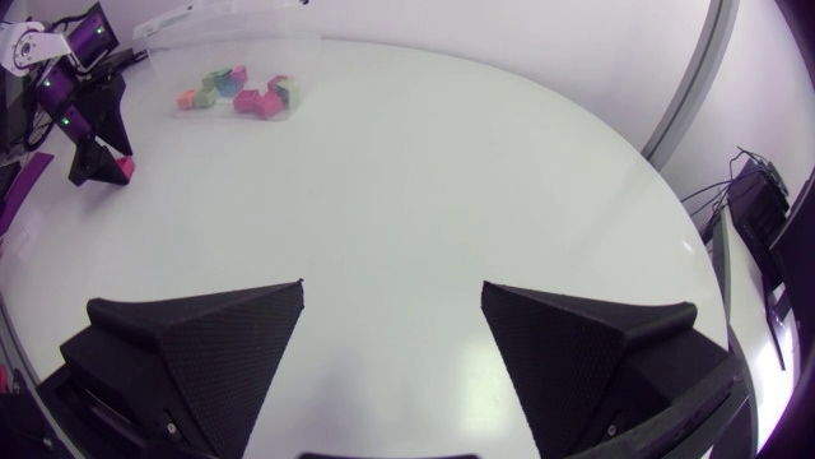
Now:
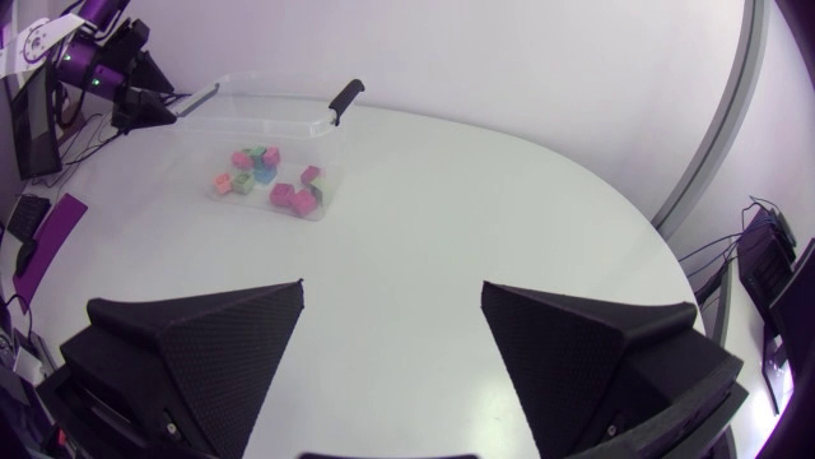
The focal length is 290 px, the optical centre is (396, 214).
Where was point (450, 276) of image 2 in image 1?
[431, 165]
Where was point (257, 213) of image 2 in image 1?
[222, 122]
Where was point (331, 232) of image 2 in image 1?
[298, 131]
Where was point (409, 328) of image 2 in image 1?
[386, 215]
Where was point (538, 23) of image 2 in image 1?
out of view
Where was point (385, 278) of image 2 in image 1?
[356, 167]
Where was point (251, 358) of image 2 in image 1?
on the gripper
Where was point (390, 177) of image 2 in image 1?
[362, 88]
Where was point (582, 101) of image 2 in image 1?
[560, 31]
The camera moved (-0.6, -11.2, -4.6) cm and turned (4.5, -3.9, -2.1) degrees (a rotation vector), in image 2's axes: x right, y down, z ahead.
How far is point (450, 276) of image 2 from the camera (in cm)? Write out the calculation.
Same point in image 1: (431, 165)
Lens distortion: small
Corrected for the turn = (431, 165) rotated by (-4.5, 3.9, 2.1) degrees = (452, 189)
Parallax in y = 189 - 276 = -87 px
Pixels from centre = 189 - 214 = -25 px
Depth = (focal length * move down - pixels from centre * move ahead) / parallax = (290 * (-11.2) - (-25) * (-4.6)) / (-87) = (-3248 - 115) / (-87) = -3363 / (-87) = 38.7 cm
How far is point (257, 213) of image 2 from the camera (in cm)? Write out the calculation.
Same point in image 1: (222, 122)
Lens distortion: too large to triangulate
Depth by eye: about 43.7 cm
